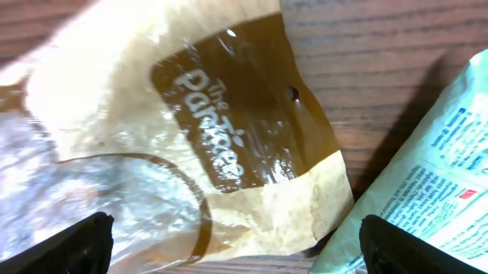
Report the horizontal and vertical correction that brings the gripper in line with the brown snack pouch at pixel (206, 94).
Left 1.5cm / up 4.4cm.
Moving forward 7cm along where it's aimed, does the hand stay short of the brown snack pouch at pixel (206, 94)?
No.
